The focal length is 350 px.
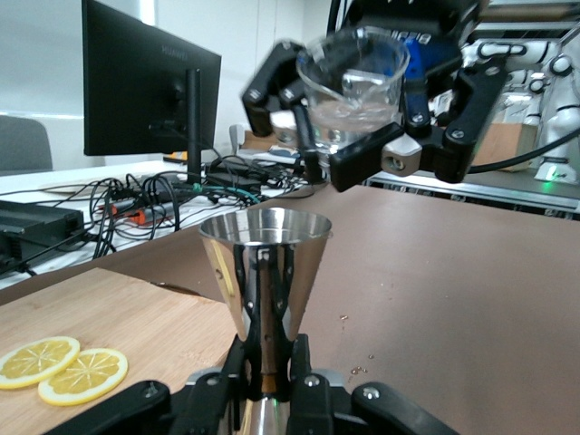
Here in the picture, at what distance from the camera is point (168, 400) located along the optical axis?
0.366 ft

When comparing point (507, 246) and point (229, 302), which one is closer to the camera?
point (229, 302)

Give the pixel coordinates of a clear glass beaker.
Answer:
(351, 86)

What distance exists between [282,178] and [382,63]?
1.038 m

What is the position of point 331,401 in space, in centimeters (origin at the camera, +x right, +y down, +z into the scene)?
(1.2, 5.5, 10.7)

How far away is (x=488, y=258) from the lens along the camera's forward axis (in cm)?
67.8

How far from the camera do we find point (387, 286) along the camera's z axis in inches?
20.34

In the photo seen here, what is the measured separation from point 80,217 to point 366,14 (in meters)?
0.533

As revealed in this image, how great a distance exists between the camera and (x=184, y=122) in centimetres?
104.3

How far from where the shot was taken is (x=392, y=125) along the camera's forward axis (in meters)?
0.192

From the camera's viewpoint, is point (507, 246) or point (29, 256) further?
point (507, 246)

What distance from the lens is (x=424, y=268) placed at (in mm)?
596

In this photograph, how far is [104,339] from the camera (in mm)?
315

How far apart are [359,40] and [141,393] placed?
7.42 inches

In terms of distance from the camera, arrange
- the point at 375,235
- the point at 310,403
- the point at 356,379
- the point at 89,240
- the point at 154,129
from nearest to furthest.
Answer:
the point at 310,403 < the point at 356,379 < the point at 89,240 < the point at 375,235 < the point at 154,129

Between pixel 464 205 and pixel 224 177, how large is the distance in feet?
2.666

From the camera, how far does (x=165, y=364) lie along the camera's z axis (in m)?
0.291

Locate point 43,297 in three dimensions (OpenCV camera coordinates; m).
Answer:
(-0.270, 0.082, 0.374)
